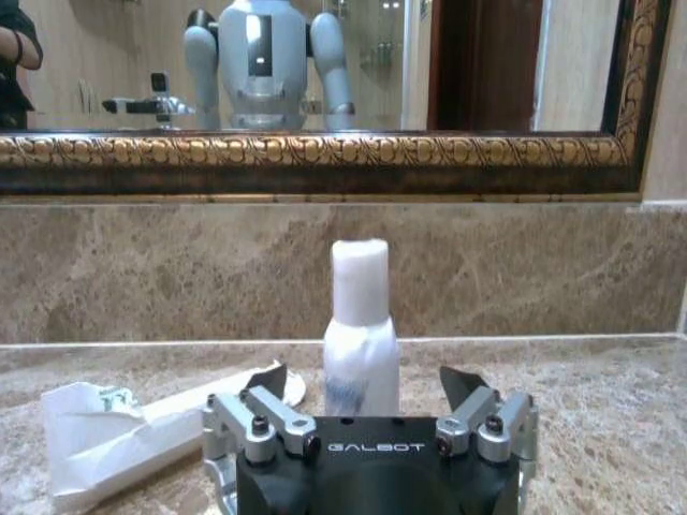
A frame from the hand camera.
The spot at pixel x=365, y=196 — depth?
~15.2 inches
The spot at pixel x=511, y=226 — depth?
~15.5 inches
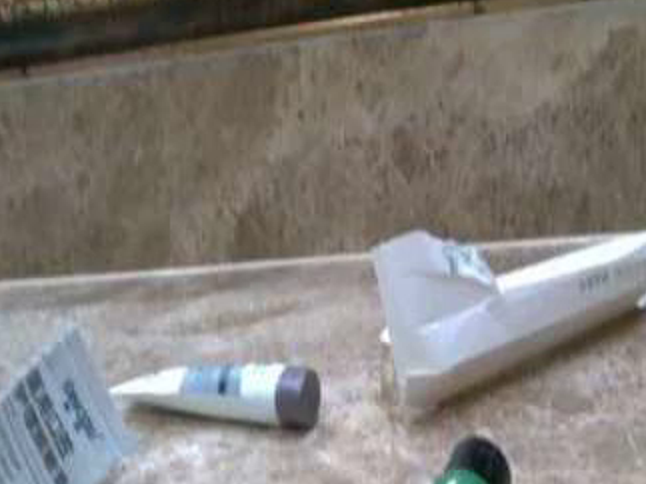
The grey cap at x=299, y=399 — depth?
~12.1 inches
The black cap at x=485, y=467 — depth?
~8.8 inches
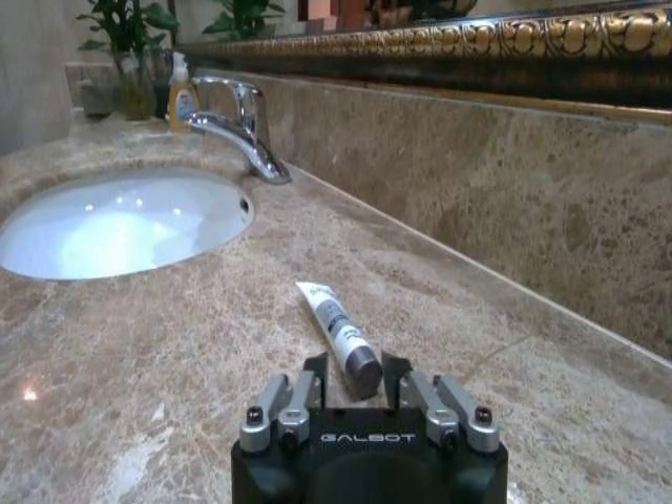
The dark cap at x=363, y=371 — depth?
~8.4 inches
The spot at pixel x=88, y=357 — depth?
~9.5 inches
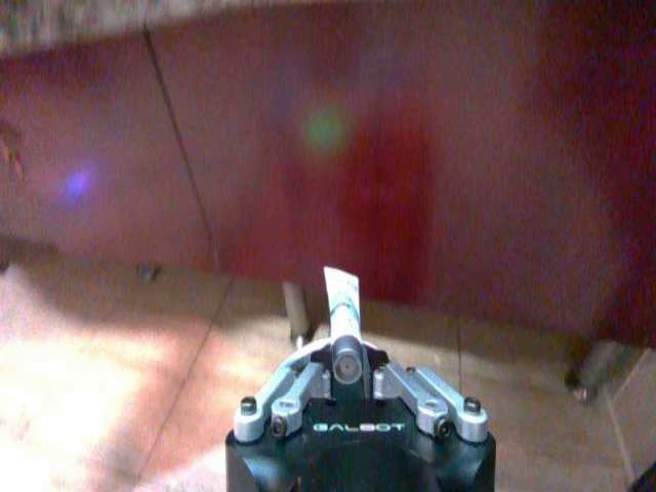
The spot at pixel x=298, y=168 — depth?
~19.5 inches
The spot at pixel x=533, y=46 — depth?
~13.5 inches
